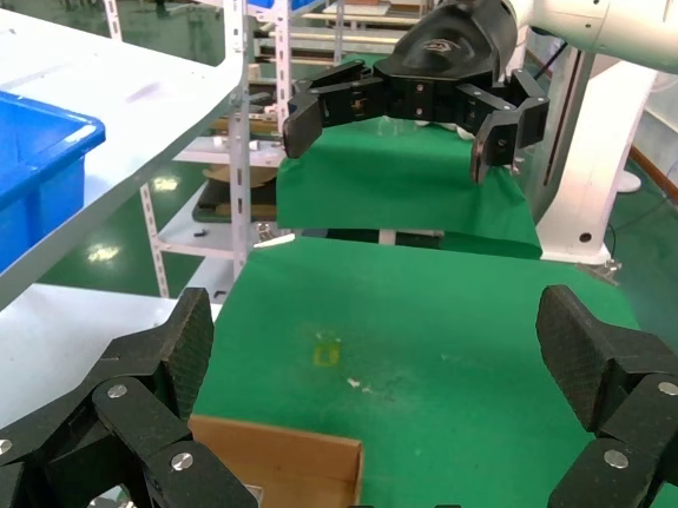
(1) Next, the distance between the box near x=290, y=469 and the spot at pixel x=414, y=171. I need it in centimeters. Answer in JSON.
Solution: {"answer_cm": 100.3}
(2) Quick check: how far is the spot at pixel x=160, y=189 from the spot at pixel x=210, y=80, in centimeters? Answer in JSON.
Solution: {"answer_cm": 223.1}
(3) Camera distance of the box near x=290, y=469, in centimeters? Answer in JSON.
Solution: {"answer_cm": 51.5}
(4) In the actual world, the spot at pixel x=658, y=437 is how far from the spot at pixel x=591, y=473, in centimeters? Answer in JSON.
Solution: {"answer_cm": 2.0}
(5) Which is closer to where the photo was taken from, the spot at pixel x=658, y=437 or the spot at pixel x=414, y=171? Answer in JSON.
Solution: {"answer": "spot at pixel x=658, y=437"}
